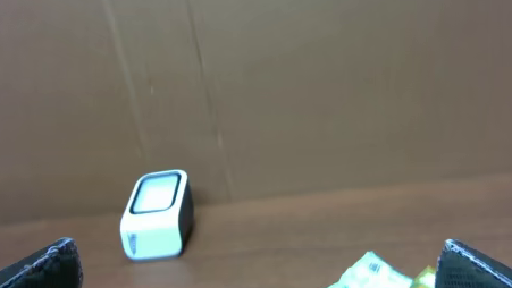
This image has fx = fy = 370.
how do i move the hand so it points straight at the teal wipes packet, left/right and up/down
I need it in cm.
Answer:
11.6 cm to the right, 23.5 cm down
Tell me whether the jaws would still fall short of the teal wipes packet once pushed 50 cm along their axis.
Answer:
no
